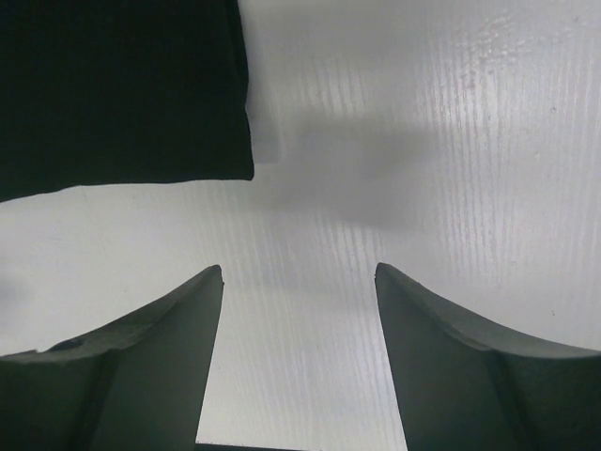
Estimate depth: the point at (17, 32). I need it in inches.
7.1 in
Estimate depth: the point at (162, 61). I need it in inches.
6.7 in
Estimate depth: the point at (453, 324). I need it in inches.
3.4 in
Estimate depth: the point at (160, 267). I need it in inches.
9.0 in
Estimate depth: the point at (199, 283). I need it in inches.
4.8 in
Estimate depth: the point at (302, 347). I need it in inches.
9.0 in
